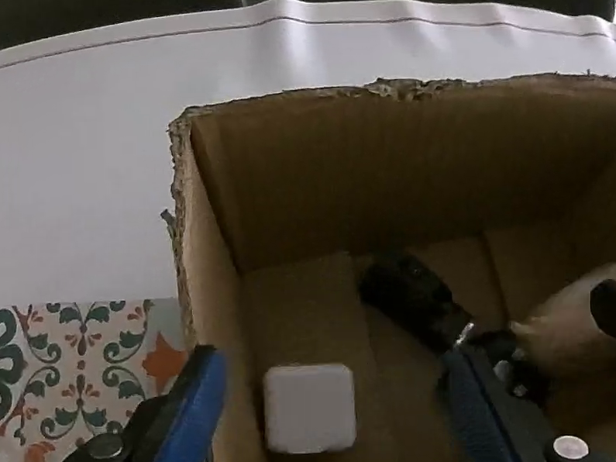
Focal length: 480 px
Do you know how wide the white square charger is (centimeters)? Return JSON.
=> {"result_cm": 4.5}
Quick check: how far is the open cardboard box located at [420, 167] from the white square charger located at [308, 408] (centimeters)? Return JSON.
=> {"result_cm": 12.8}
